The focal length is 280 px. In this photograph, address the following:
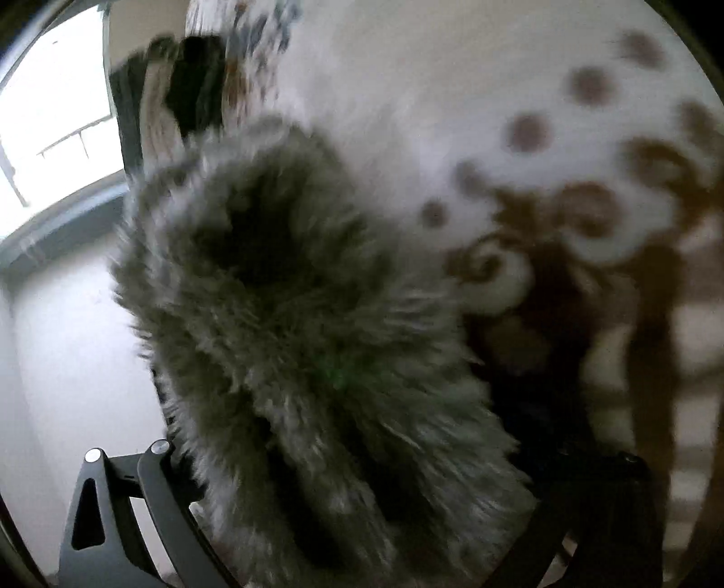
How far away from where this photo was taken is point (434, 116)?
92mm
